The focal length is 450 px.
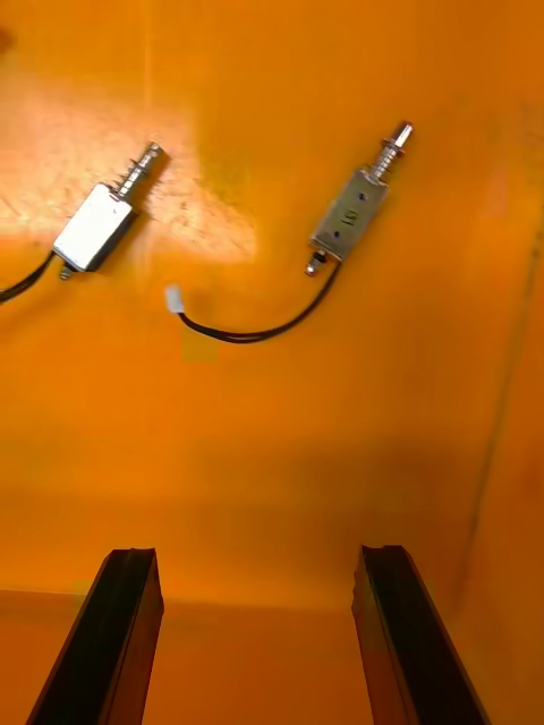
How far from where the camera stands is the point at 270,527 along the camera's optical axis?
0.652ft

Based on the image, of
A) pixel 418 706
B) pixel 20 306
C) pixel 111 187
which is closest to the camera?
pixel 418 706

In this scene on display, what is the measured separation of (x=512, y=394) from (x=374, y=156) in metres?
0.112

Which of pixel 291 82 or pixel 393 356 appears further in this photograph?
pixel 393 356

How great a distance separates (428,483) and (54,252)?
0.177 metres

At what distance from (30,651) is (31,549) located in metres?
0.040

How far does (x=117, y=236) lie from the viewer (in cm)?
16.1

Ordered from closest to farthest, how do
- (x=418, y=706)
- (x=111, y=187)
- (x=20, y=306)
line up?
(x=418, y=706), (x=111, y=187), (x=20, y=306)

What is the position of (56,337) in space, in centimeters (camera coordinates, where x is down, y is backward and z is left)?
(-0.6, -17.8, 8.2)

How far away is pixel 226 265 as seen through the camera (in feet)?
0.565

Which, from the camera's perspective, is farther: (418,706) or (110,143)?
(110,143)

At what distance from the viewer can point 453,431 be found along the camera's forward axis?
0.189 meters

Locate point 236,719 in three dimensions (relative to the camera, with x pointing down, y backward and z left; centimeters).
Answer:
(13.6, -16.3, 0.9)

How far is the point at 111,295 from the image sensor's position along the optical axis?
17.4cm

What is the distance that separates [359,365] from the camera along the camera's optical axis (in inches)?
7.16

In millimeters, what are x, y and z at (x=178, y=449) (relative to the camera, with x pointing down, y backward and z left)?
(42, -190, 35)

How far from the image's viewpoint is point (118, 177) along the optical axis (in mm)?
164

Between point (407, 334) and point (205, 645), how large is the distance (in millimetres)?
158

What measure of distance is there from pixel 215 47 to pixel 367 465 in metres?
0.172

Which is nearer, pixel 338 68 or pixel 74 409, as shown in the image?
pixel 338 68

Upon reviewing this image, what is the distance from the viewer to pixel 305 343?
0.179 meters

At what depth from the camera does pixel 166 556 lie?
0.202 meters

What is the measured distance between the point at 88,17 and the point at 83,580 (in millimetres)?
229
